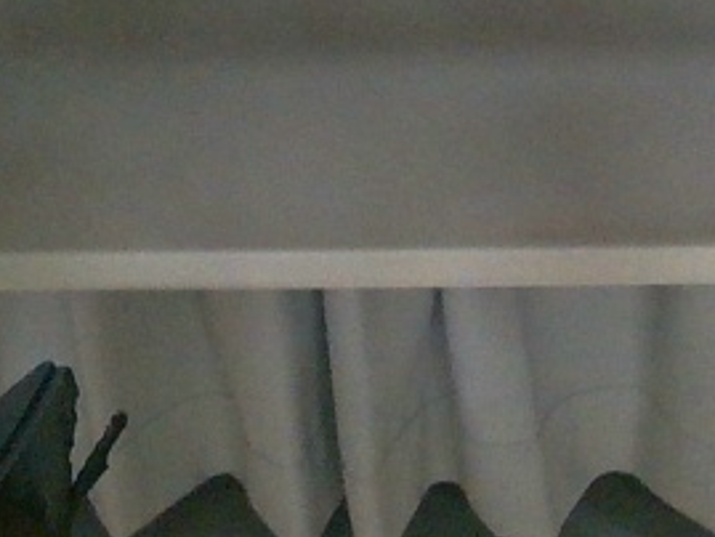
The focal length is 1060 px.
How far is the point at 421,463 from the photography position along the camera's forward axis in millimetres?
859

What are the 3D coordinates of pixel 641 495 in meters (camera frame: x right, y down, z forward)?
(0.240, 0.190, 0.919)

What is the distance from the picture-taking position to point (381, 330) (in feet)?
2.490

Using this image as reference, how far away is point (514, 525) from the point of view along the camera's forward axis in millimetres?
877

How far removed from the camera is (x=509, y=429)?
2.717 ft

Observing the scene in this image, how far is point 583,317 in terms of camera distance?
0.793m

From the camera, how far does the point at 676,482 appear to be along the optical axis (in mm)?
845

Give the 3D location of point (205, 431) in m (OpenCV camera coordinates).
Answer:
(-0.120, 0.127, 0.864)

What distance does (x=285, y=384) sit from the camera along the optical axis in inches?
31.51

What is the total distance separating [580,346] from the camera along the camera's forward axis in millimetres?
810

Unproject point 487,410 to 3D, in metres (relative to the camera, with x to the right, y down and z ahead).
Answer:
(0.099, 0.106, 0.821)

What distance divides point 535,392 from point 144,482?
316mm

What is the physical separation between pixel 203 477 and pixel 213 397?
0.239ft

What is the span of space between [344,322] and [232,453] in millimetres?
195

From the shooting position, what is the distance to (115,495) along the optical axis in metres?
0.865
